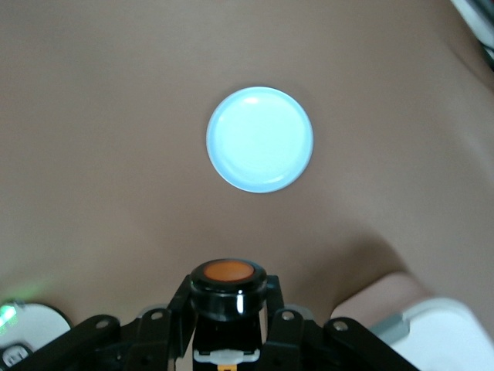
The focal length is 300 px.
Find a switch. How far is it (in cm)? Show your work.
Location: (228, 272)
Edge pixels: (191, 290), (265, 290)
Apparent size = 265 - 191 = 74 px
True size ≈ 3.2 cm
Depth = focal length * true size / apparent size = 300 * 3.2 / 74 = 13.0 cm
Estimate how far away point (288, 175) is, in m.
0.549
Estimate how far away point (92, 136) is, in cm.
55.2
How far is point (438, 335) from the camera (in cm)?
45.3
